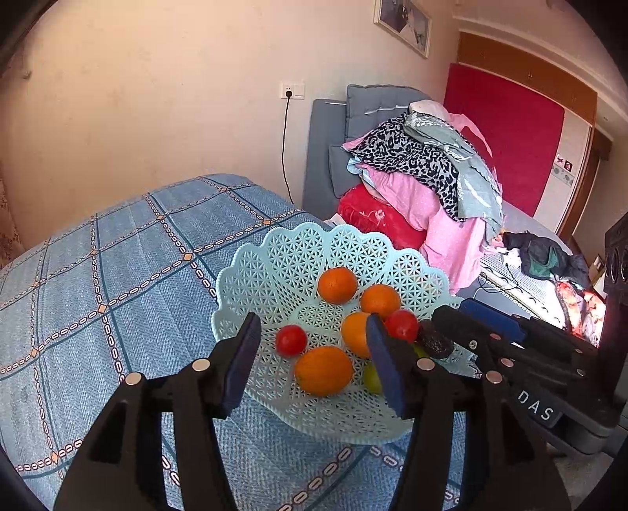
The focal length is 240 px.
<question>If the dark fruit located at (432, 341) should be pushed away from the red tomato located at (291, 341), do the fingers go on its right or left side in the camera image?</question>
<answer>left</answer>
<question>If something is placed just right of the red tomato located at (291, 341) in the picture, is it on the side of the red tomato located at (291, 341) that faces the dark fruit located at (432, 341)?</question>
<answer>yes</answer>
